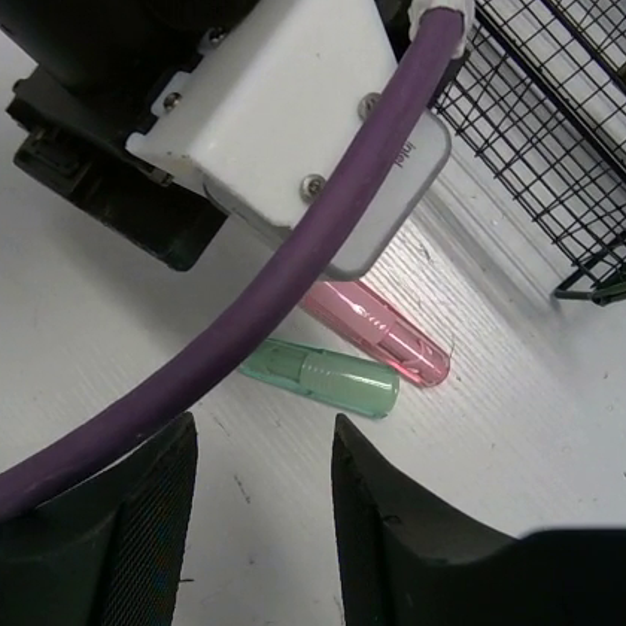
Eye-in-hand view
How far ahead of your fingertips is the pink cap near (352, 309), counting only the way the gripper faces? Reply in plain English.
Along the gripper's pointing direction, the pink cap near (352, 309) lies ahead of the fingertips by 0.12 m.
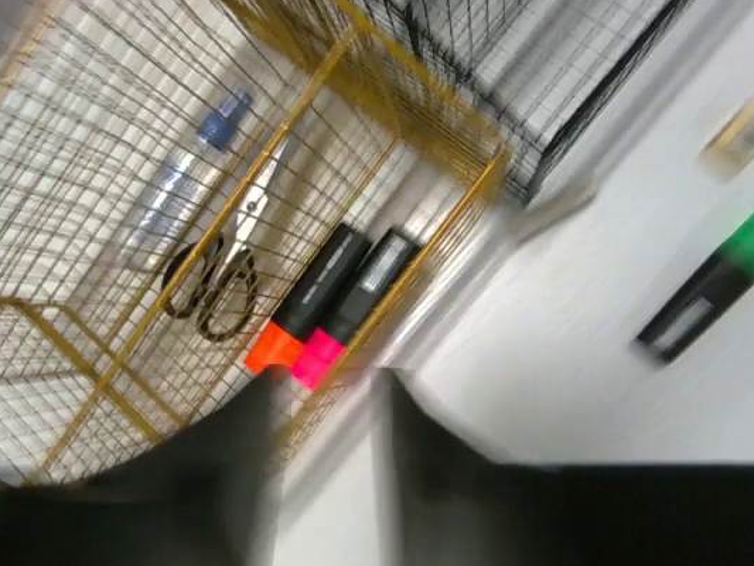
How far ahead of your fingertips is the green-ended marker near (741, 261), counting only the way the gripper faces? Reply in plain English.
Along the gripper's pointing direction, the green-ended marker near (741, 261) lies ahead of the fingertips by 0.14 m.
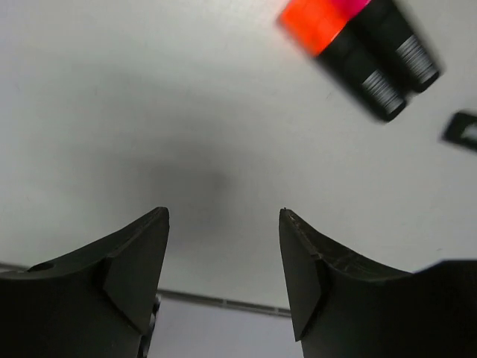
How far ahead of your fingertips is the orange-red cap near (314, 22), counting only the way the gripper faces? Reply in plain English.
Along the gripper's pointing direction, the orange-red cap near (314, 22) lies ahead of the fingertips by 0.10 m.
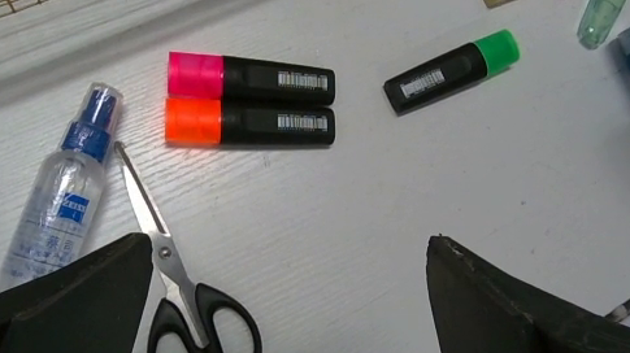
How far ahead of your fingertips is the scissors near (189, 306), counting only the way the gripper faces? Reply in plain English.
Along the gripper's pointing direction, the scissors near (189, 306) lies ahead of the fingertips by 0.05 m.
